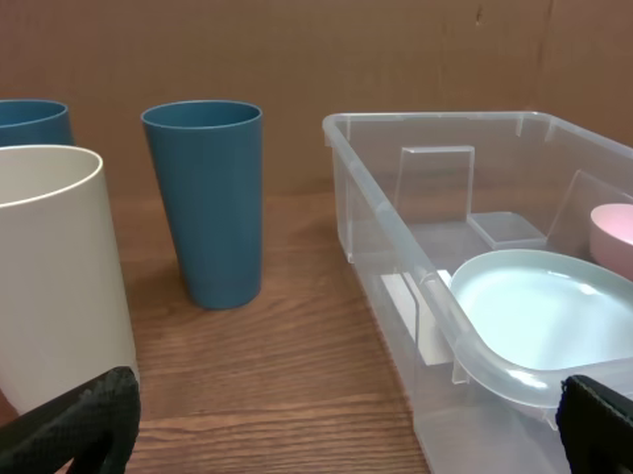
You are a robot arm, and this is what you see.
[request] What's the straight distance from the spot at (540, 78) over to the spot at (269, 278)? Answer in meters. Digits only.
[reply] 0.463
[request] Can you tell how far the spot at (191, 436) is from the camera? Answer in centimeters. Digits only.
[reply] 27.7
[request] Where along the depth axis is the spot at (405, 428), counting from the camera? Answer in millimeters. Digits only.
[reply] 275
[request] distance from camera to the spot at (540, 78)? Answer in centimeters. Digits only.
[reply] 56.8
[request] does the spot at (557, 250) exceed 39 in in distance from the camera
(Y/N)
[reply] N
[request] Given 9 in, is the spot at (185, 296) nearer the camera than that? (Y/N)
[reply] N
